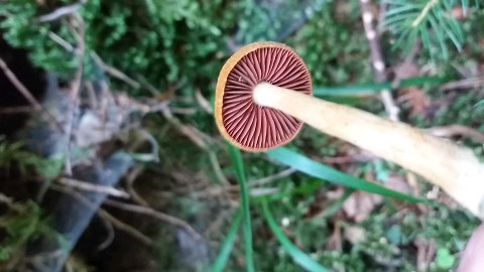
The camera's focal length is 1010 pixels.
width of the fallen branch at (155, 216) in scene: 0.3 centimetres
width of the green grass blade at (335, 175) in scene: 0.5 centimetres
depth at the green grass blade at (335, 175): 37.9 centimetres
